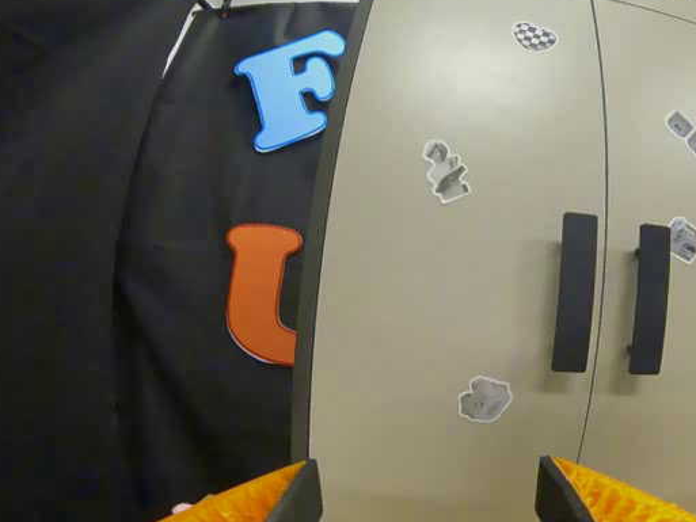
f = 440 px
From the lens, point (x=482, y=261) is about 13 inches away.
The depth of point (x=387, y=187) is 14 inches.
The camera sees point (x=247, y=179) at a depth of 33 inches.
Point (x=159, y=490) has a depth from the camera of 31 inches.
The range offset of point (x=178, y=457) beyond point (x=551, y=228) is 18 inches.
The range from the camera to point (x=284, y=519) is 4 inches.
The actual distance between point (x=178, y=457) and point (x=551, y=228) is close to 34 inches.
